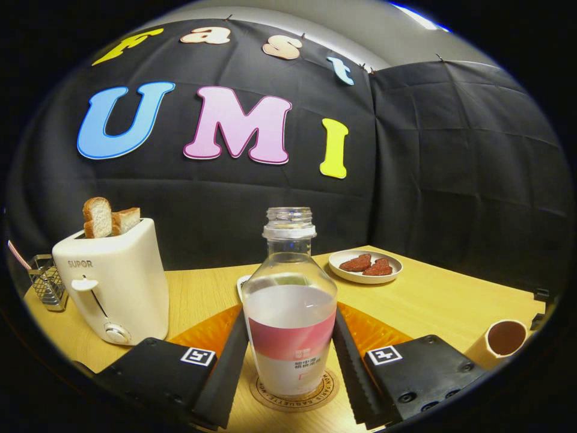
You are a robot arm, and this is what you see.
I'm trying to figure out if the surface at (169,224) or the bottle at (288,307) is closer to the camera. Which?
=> bottle at (288,307)
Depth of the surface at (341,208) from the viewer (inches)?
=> 32.8
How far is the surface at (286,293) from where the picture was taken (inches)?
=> 3.9
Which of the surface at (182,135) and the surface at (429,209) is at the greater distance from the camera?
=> surface at (429,209)
